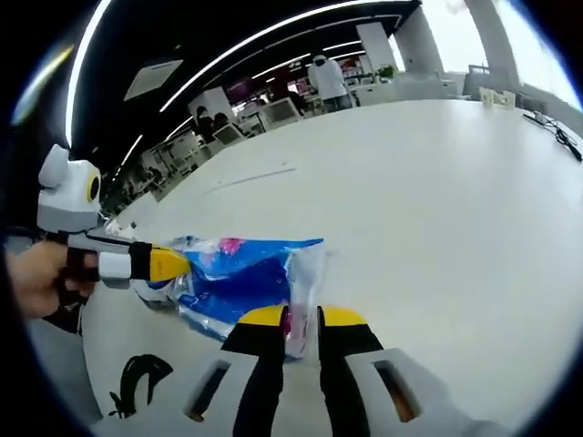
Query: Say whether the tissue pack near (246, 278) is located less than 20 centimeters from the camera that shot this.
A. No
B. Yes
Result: B.
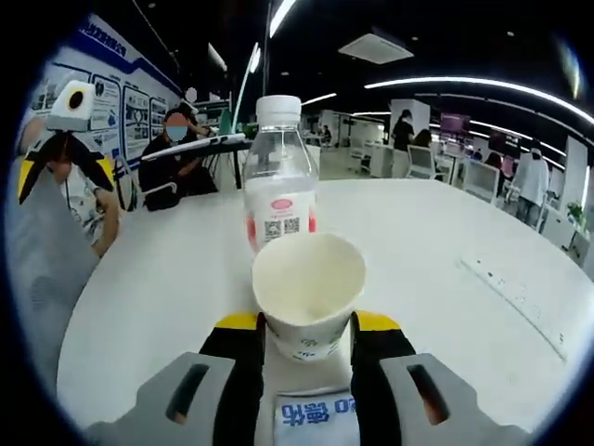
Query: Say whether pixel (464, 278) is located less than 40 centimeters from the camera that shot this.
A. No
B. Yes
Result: B.
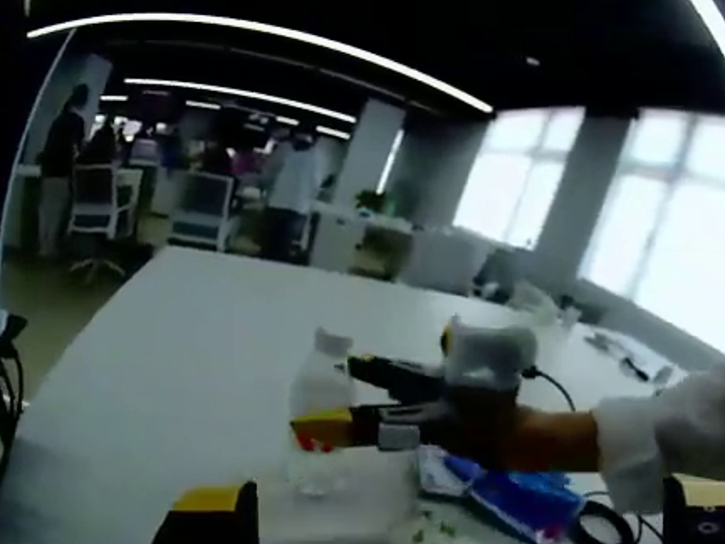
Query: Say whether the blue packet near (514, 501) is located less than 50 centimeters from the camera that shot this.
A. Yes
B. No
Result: A.
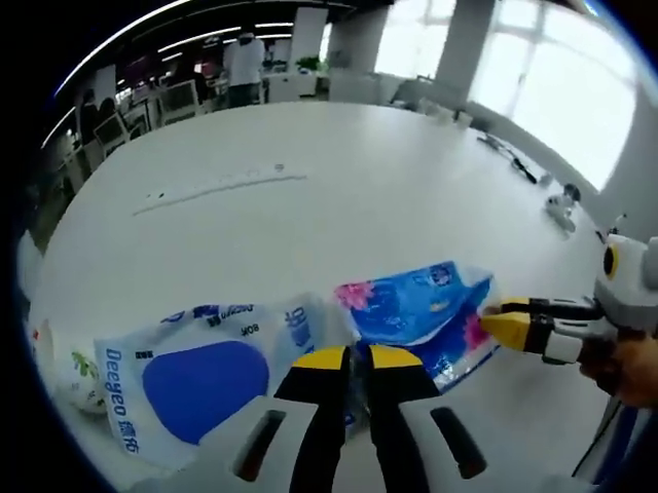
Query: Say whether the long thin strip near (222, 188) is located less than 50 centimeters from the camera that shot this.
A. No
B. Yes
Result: B.
